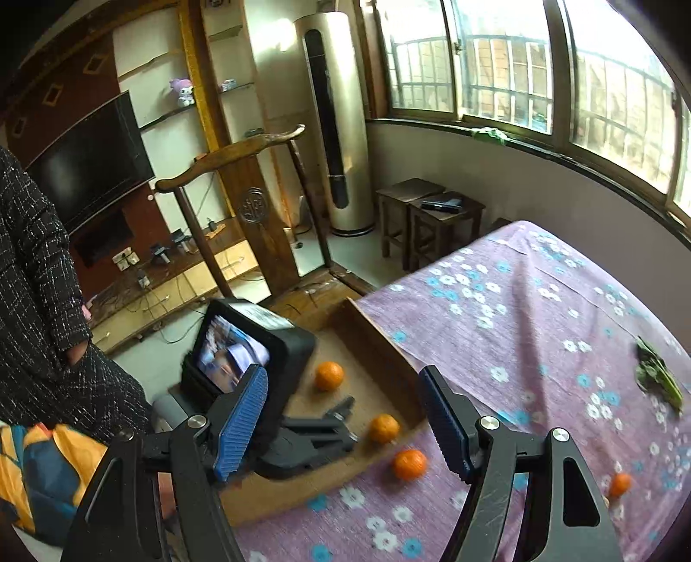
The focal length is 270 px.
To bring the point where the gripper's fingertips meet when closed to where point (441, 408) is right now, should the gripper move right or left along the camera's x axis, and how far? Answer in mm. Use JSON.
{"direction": "right", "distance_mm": 35}

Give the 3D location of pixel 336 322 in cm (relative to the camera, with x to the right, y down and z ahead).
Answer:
(-0.7, 3.5, 38.9)

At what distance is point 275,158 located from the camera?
5.461ft

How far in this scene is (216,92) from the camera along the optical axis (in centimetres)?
121.6

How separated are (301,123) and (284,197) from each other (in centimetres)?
60.1

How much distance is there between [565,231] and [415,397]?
46.47 inches

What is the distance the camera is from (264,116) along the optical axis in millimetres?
1408

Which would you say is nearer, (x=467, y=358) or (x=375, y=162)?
(x=467, y=358)

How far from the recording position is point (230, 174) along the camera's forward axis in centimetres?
62.5

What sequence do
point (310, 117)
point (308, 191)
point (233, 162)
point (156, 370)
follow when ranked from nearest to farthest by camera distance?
point (233, 162) < point (308, 191) < point (156, 370) < point (310, 117)

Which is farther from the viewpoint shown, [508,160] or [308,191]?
[508,160]

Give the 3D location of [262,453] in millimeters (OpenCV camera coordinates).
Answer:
(-49, 95, 138)

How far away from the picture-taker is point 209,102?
1248 mm

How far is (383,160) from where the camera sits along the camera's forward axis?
175.4cm

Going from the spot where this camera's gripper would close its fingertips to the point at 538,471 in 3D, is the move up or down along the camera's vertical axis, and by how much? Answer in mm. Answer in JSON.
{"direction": "down", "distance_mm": 17}

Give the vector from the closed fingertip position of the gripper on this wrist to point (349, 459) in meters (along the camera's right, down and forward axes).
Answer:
(0.008, 0.142, 0.126)

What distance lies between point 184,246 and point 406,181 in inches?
61.31

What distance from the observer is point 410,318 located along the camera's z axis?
0.388 m

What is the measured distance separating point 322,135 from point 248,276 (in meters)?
1.081

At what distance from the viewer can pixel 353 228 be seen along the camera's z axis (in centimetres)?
199.0

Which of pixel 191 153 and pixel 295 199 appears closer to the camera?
pixel 191 153

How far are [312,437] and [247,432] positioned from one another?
0.108 m

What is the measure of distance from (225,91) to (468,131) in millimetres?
1527

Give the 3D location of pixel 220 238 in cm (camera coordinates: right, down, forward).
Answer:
(-82.7, -40.4, 164.0)

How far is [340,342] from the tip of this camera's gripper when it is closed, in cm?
23.8

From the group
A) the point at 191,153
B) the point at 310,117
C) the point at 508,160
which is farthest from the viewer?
the point at 310,117

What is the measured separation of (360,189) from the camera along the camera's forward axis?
1810 millimetres
